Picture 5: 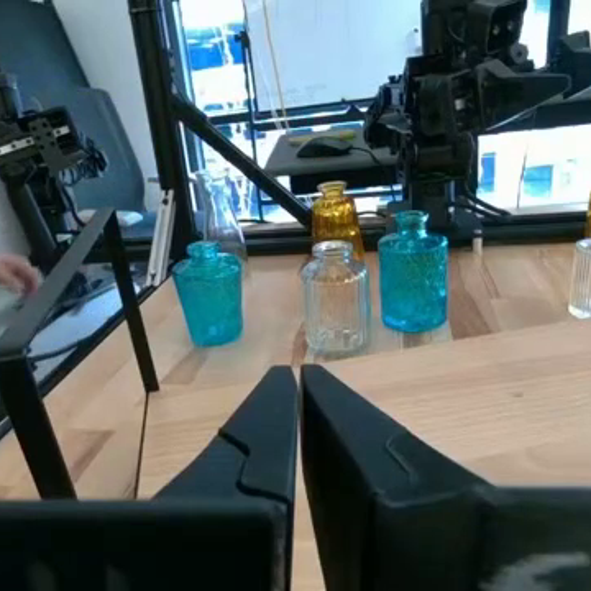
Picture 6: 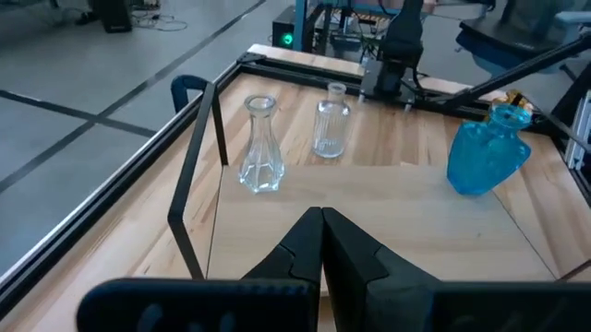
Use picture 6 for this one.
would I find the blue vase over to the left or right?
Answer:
right
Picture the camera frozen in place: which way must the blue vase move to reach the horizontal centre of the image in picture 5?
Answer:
left
